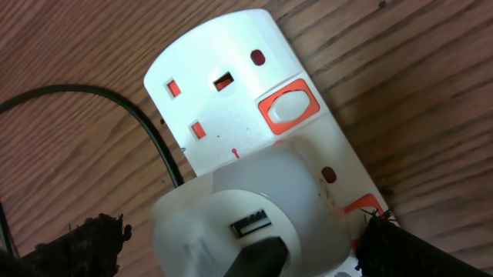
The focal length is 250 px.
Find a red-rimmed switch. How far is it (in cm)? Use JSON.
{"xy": [287, 108], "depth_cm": 10.1}
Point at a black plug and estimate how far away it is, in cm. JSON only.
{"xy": [265, 252], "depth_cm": 6.9}
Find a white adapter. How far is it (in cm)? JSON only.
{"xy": [230, 201], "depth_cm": 7.5}
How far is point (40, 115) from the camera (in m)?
0.178
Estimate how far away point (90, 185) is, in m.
0.174
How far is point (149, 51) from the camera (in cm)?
14.3
